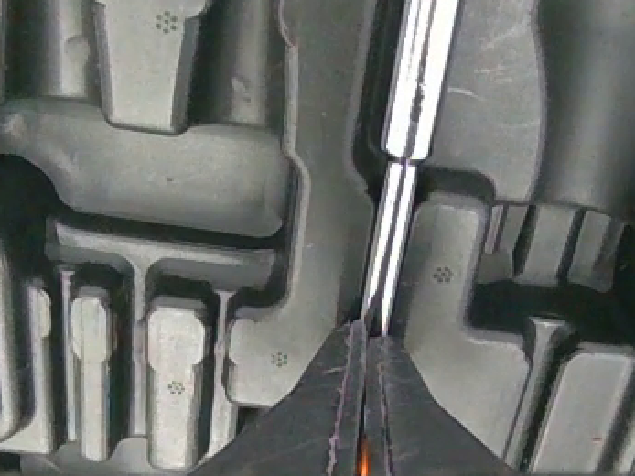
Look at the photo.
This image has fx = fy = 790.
**How far is the screwdriver at (418, 46) from where the picture was taken (millimeters)?**
122 millimetres

**Say the depth of the surface at (495, 328). Give it in millimeters.**
148 millimetres

**What distance is there between the screwdriver at (418, 46) and the surface at (361, 414) (millimeters)?**
57 millimetres

**Could you estimate how far the surface at (75, 361) is from the camera (millimeters)?**
157 millimetres

**how far the surface at (495, 328) from the surface at (385, 21)
Give it in millimeters.**
61 millimetres

**How do the surface at (224, 346) and the surface at (385, 21) compare, which is closer to the camera?**
The surface at (385, 21)

